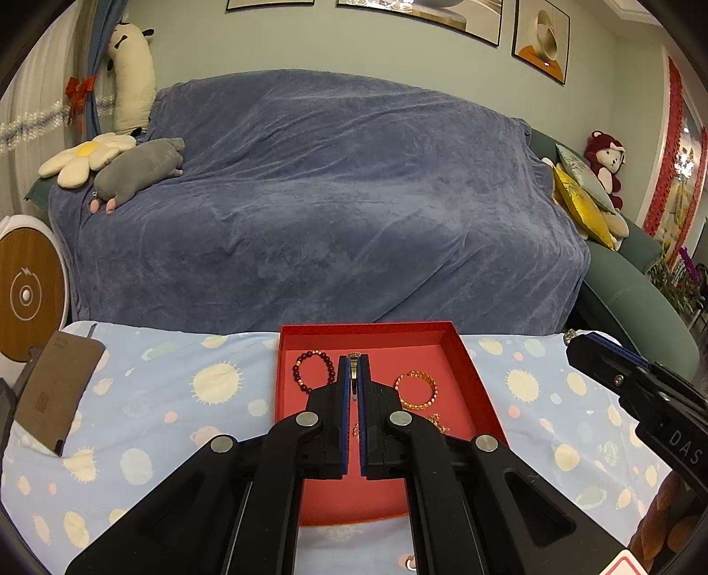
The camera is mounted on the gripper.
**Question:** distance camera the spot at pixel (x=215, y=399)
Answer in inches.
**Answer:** 11.3

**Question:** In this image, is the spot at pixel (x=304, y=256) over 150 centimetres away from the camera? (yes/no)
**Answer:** No.

